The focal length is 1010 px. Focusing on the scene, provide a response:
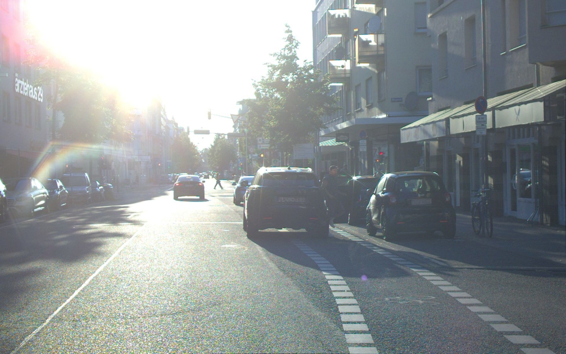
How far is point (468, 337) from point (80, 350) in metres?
3.65

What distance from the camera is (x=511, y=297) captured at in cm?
1269

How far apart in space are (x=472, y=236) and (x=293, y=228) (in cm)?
419

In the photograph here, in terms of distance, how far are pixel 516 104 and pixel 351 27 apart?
3641 centimetres

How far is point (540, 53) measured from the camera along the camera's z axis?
24.1 m

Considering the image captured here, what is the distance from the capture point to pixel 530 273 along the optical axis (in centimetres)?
1589

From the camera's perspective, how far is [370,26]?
56.6 metres

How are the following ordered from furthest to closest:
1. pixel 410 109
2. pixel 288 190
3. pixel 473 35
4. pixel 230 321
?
pixel 410 109
pixel 473 35
pixel 288 190
pixel 230 321

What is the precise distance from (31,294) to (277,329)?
13.9ft

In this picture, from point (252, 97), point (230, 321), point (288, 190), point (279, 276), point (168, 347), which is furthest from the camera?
point (252, 97)

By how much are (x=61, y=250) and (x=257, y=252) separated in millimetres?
4019

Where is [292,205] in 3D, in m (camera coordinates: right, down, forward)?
(0.26, 0.72, 22.93)

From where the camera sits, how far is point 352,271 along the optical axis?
52.6ft

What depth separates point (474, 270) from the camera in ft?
55.0

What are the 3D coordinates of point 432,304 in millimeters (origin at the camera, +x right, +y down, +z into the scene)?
(1812, 1551, 12070)

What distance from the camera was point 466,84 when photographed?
35293mm

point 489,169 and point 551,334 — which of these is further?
point 489,169

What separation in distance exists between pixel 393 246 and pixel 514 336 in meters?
12.4

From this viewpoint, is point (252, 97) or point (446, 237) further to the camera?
point (252, 97)

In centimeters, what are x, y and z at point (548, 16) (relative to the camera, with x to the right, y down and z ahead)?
(635, -372, 2403)

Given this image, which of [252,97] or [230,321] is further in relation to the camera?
[252,97]

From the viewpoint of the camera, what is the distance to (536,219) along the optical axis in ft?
93.5

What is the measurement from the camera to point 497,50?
3123 cm
